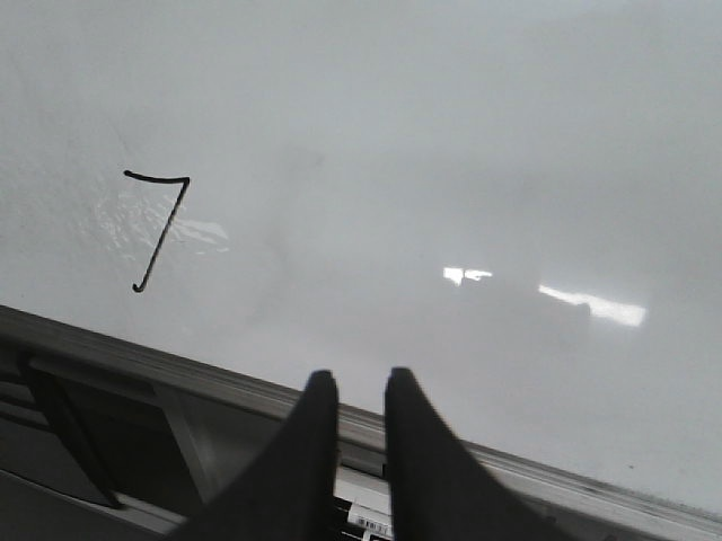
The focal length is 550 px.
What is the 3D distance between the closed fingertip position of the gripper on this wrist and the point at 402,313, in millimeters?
182

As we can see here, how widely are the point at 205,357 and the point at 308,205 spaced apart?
11.1 cm

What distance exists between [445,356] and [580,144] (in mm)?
126

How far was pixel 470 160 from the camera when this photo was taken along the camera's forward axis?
0.285 metres

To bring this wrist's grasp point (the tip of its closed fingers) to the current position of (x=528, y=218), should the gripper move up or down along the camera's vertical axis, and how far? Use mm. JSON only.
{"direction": "up", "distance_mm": 52}

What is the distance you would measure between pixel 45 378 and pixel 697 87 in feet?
1.792

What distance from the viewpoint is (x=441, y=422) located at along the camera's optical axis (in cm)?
9.1

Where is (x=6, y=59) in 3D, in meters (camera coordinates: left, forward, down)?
(0.234, 0.361, -0.130)

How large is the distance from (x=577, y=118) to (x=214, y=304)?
0.222 m

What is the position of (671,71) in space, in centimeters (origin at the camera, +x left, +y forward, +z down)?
(-14.2, 25.9, -8.7)

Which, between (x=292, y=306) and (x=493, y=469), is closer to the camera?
(x=493, y=469)

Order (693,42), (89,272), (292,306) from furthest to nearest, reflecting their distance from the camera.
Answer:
1. (89,272)
2. (292,306)
3. (693,42)

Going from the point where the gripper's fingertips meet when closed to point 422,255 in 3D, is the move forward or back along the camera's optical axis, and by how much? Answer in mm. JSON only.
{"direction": "forward", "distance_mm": 176}

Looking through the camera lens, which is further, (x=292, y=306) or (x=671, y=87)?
(x=292, y=306)

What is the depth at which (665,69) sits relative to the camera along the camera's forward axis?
0.259 m

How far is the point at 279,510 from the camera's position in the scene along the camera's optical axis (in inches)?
2.61

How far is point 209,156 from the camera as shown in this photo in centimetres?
32.6

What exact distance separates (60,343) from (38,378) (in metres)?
0.193

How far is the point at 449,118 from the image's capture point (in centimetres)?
28.7

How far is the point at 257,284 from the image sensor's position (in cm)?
32.0

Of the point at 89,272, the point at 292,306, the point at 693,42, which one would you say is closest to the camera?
the point at 693,42

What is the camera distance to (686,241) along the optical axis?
260 mm

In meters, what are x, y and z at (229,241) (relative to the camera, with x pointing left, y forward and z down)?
(0.080, 0.324, -0.010)

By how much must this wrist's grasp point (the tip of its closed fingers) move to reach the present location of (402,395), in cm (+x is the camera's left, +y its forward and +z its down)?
(-0.6, -1.7, -0.7)

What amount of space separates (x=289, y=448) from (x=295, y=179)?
243 millimetres

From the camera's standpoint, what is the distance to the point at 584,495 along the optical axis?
27.4cm
